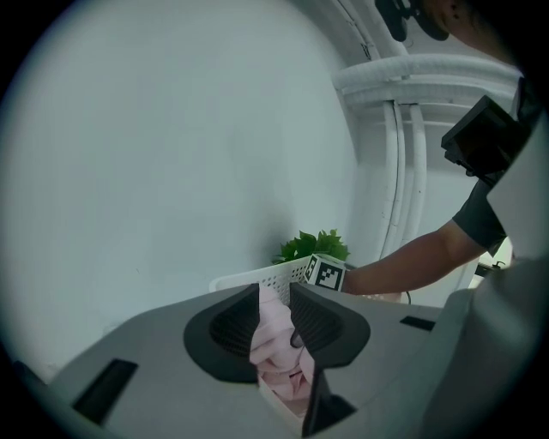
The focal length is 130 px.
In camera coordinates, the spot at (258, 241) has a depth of 46.4 cm.
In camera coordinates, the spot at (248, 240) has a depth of 43.5 cm.
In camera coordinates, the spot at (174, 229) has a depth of 28.0 cm.
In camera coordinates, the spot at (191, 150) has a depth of 26.7 cm.
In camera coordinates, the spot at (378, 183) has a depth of 89.6 cm.
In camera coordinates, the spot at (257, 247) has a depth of 46.7 cm.
